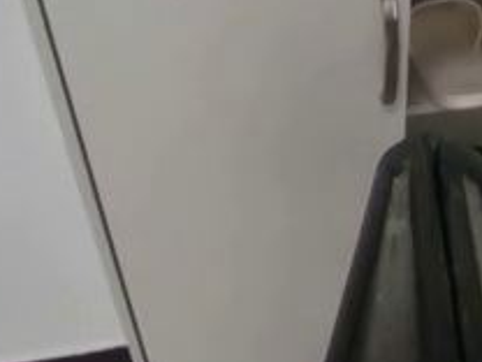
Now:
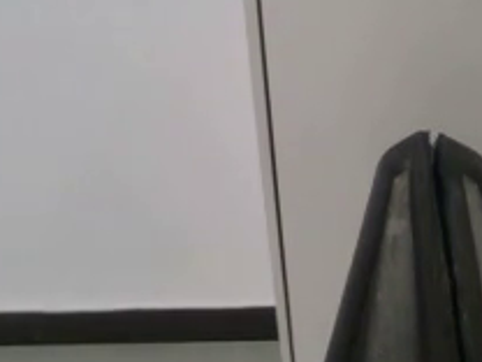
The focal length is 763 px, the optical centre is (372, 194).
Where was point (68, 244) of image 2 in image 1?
out of view
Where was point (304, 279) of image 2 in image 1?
[153, 317]
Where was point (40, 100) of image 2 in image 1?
out of view
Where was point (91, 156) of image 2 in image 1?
out of view
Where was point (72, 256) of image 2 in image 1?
out of view
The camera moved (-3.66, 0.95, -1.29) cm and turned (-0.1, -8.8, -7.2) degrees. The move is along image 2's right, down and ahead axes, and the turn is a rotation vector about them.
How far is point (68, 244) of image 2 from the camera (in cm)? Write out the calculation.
Same point in image 1: out of view, so can't triangulate
Estimated depth ≈ 100.7 cm
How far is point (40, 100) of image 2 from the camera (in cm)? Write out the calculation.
Same point in image 1: out of view, so can't triangulate
Estimated depth ≈ 86.6 cm
